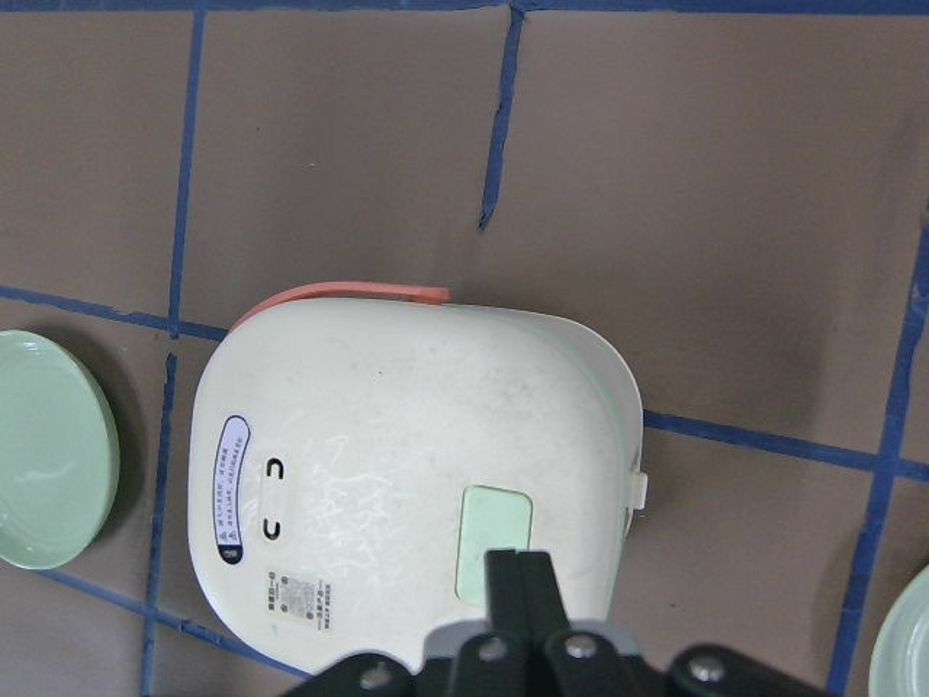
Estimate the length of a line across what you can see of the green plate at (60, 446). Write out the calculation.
Real span ≈ 18.3 cm
Edges: (59, 347), (59, 565)
Apparent span = 565 - 347 = 218 px
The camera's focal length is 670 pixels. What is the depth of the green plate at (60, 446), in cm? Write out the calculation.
Depth = focal length · real span / apparent span = 670 · 18.3 / 218 = 56.2 cm
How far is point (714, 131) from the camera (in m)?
0.379
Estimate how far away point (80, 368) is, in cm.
52.7
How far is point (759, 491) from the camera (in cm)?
38.4
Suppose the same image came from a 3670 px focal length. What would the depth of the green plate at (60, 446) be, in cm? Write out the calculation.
Depth = focal length · real span / apparent span = 3670 · 18.3 / 218 = 308.1 cm
